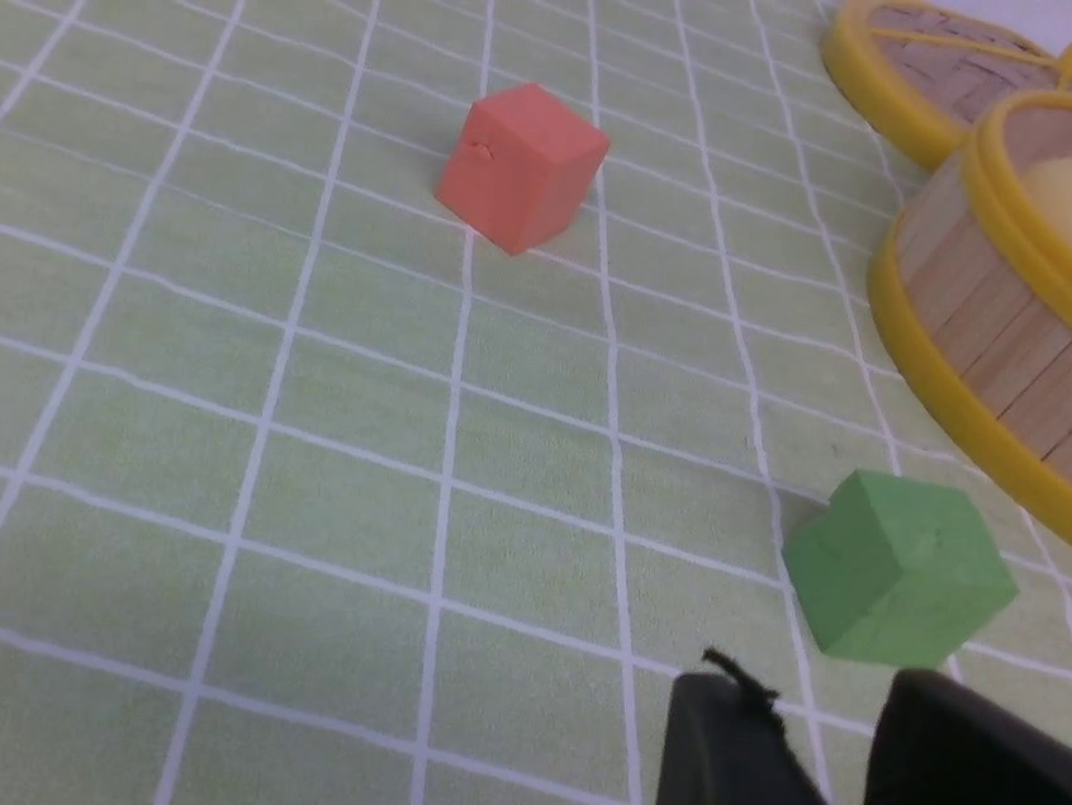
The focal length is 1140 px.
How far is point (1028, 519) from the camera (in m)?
0.36
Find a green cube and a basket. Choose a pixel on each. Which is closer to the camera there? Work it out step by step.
Green cube: pixel (896, 566), depth ≈ 27.1 cm
Basket: pixel (1030, 353), depth ≈ 35.5 cm
Compare the depths: 27.1 < 35.5
Closer to the camera: green cube
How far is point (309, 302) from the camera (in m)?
0.32
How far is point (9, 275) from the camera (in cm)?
28.7
